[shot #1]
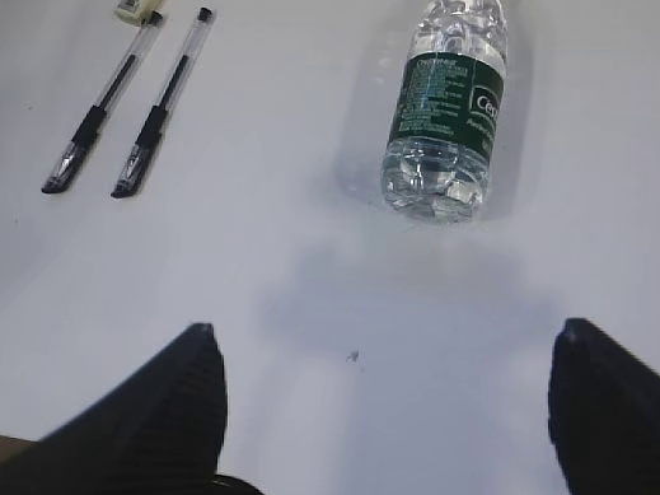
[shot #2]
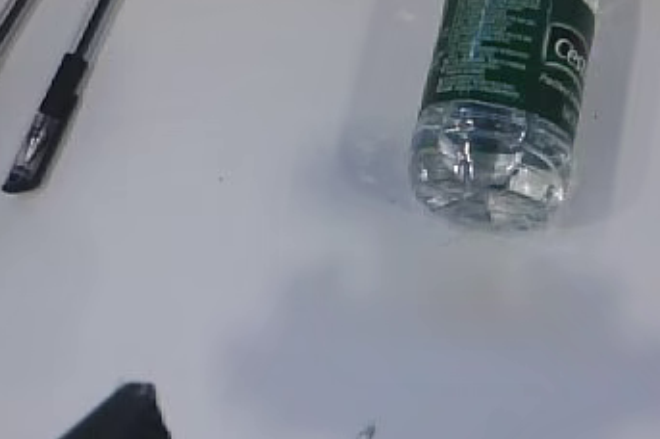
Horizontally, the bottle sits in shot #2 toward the right.
